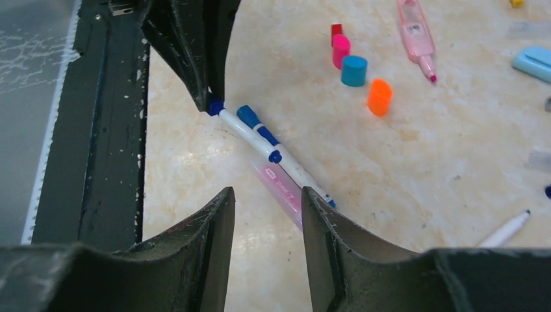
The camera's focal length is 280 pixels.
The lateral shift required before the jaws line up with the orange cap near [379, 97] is 0.103 m to the right.
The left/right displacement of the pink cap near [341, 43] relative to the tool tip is 0.074 m to the right.
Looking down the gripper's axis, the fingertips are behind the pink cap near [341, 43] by 0.203 m.
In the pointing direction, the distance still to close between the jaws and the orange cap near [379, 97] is 0.135 m.
